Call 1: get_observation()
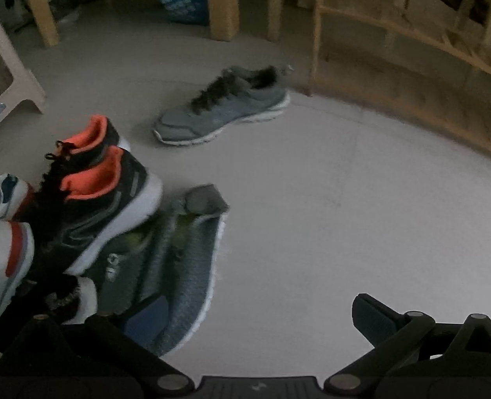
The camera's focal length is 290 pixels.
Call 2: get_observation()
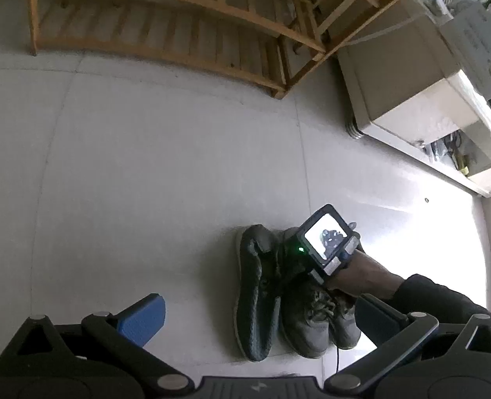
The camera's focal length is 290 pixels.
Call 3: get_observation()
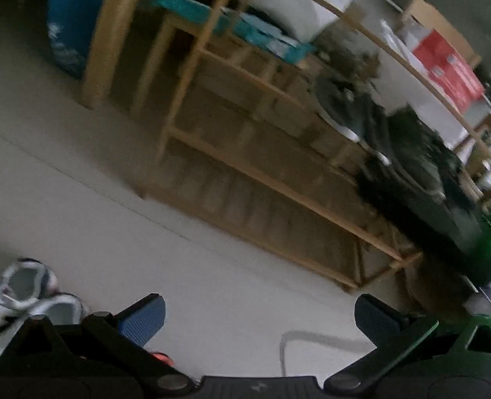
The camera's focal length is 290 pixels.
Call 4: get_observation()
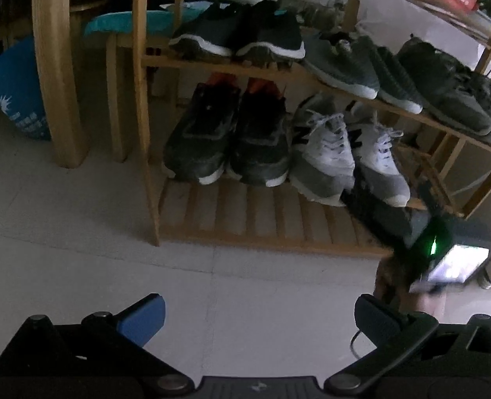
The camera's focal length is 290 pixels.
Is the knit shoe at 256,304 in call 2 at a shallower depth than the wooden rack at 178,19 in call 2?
yep
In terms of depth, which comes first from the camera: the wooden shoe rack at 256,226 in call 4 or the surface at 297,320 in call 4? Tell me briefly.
The surface at 297,320 in call 4, I think.
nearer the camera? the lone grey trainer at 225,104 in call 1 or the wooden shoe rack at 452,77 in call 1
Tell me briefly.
The lone grey trainer is in front.
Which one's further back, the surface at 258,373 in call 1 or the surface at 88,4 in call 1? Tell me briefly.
It would be the surface at 88,4 in call 1.
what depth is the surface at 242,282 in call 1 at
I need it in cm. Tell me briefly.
41.1 cm or so.
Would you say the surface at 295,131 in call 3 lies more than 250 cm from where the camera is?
nope
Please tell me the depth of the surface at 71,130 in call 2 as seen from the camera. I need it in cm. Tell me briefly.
Roughly 51.8 cm from the viewpoint.
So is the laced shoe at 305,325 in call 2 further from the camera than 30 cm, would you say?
yep
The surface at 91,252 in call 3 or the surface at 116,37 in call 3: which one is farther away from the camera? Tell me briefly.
The surface at 116,37 in call 3, by depth.
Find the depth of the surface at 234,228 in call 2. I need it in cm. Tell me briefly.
I'd estimate 61.8 cm.
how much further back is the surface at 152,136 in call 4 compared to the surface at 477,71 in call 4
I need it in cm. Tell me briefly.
42.9 cm, approximately.
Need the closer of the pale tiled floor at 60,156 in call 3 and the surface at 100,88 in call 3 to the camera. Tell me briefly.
The pale tiled floor at 60,156 in call 3 is nearer.
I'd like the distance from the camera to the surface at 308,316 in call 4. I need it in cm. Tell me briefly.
Depth: 55.6 cm.
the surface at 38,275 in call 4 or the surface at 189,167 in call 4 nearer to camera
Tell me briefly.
That's the surface at 189,167 in call 4.
